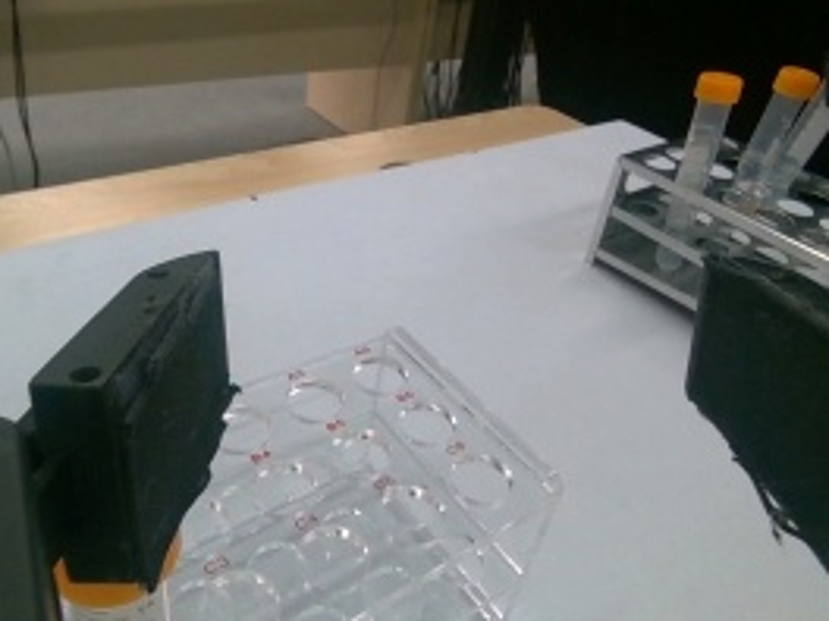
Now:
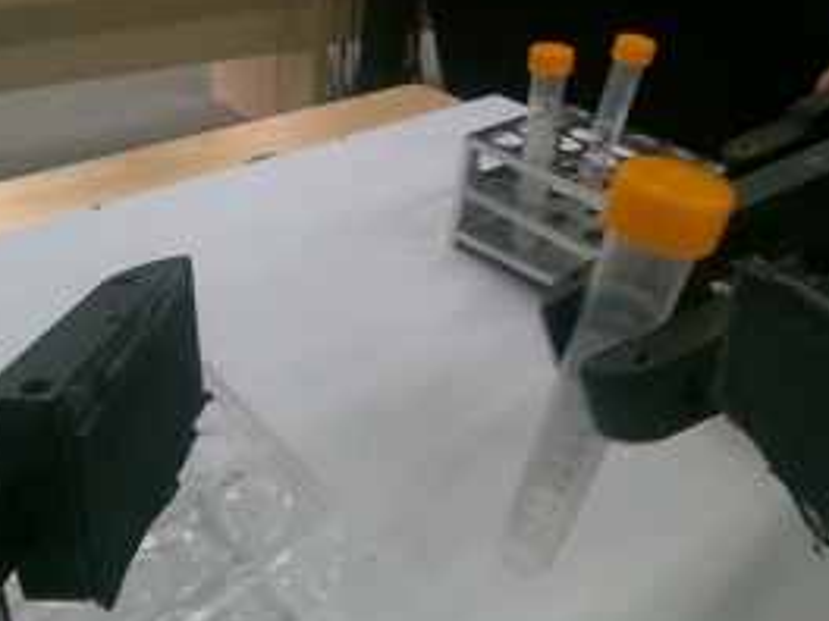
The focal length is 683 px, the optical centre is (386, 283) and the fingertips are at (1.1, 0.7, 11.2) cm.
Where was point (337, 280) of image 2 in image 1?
[481, 286]
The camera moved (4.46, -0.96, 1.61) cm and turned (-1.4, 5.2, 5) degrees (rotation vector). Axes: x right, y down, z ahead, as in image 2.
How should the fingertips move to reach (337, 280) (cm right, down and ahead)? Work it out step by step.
Same point in image 1: (481, 286)
Lens distortion: small
With the camera's turn undone = (481, 286) rotated by (1.4, -5.2, -5) degrees = (418, 264)
Parallax in x = 418 − 337 = 81 px
Pixels from centre = 418 − 386 = 32 px
Depth = (focal length × move right − pixels from centre × move ahead) / parallax = (683 × 4.46 − 32 × 1.61) / 81 = (3046.18 − 51.52) / 81 = 2994.66 / 81 = 37.0 cm
Right of the camera = (x − centre x) × depth / focal length = (337 − 386) × 37.0 / 683 = -2.7 cm
Down from the camera = (y − centre y) × depth / focal length = (280 − 283) × 37.0 / 683 = -0.2 cm
From the fingertips = (right, down, depth) − fingertips = (-2.7, -0.2, 37.0) − (1.1, 0.7, 11.2) = (-3.8, -0.9, 25.8) cm
Between the fingers? no
